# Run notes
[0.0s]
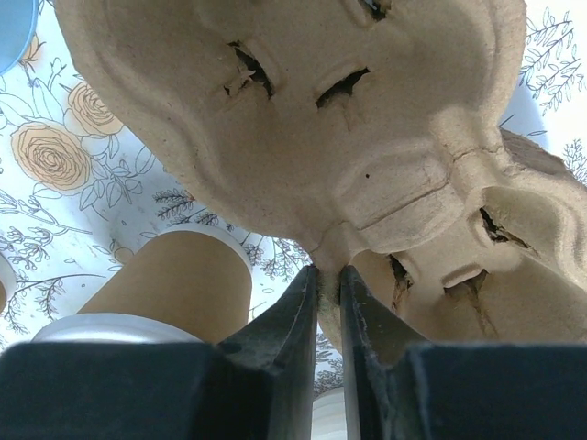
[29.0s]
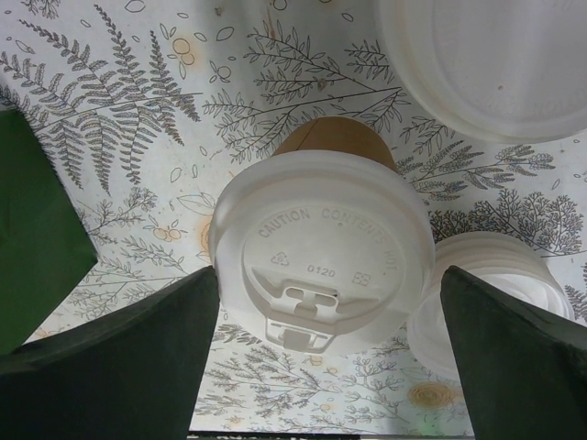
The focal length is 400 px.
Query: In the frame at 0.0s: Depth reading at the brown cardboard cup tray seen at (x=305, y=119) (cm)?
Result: 13.2 cm.
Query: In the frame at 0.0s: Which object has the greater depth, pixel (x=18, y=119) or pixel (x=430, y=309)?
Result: Pixel (x=18, y=119).
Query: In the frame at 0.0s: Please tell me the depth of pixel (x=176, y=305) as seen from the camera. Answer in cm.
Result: 16.2 cm.
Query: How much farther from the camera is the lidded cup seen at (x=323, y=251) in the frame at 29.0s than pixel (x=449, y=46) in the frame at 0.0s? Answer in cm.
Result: 2.1 cm.
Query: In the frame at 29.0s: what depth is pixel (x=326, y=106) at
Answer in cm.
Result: 21.4 cm.
